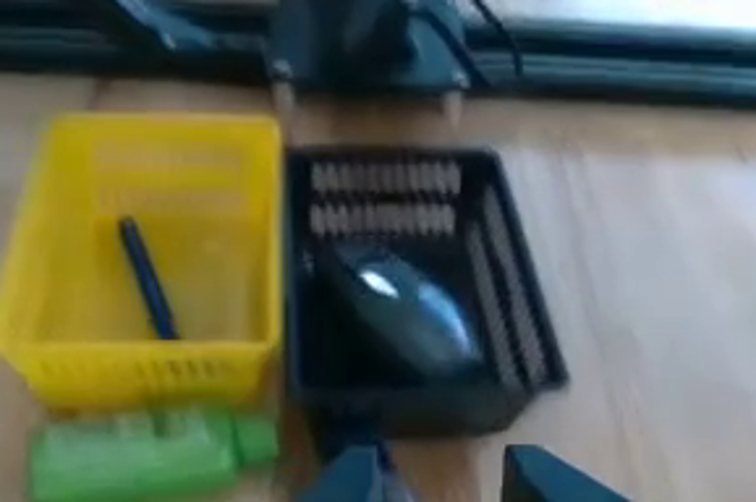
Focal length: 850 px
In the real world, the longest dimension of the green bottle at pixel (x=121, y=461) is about 0.10 m.
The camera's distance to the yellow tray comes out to 0.44 m.
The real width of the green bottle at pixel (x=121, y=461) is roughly 0.03 m.
